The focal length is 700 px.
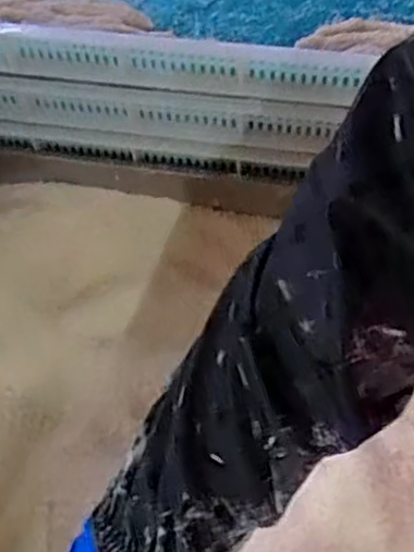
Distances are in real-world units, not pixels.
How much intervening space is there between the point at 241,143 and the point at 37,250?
220mm

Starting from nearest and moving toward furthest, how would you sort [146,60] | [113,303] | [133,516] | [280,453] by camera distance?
[280,453], [133,516], [146,60], [113,303]

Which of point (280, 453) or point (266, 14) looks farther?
point (266, 14)

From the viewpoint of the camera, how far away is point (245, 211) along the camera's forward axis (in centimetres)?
67.2

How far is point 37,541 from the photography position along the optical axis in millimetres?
509

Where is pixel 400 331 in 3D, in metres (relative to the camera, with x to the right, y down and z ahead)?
(0.092, 0.026, 0.342)

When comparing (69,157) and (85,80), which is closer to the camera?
(85,80)

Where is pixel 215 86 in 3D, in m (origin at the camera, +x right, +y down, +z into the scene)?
(0.007, -0.158, 0.574)

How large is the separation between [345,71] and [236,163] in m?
0.147

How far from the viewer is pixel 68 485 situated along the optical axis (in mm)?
546

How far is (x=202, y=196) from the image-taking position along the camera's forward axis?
2.185ft

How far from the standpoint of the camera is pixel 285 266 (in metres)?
0.341

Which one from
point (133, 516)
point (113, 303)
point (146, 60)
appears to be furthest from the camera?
point (113, 303)

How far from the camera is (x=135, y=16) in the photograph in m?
0.594

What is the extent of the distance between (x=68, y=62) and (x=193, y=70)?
0.108m

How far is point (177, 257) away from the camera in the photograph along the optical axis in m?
0.646

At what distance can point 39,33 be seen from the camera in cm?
55.8

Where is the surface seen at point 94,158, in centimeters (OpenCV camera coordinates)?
(-11.0, -11.5, 67.3)

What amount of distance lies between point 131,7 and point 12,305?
0.295 m

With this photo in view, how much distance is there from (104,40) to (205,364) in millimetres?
310

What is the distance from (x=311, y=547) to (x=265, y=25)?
416mm

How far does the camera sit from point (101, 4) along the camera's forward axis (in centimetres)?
60.3

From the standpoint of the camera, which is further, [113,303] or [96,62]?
[113,303]
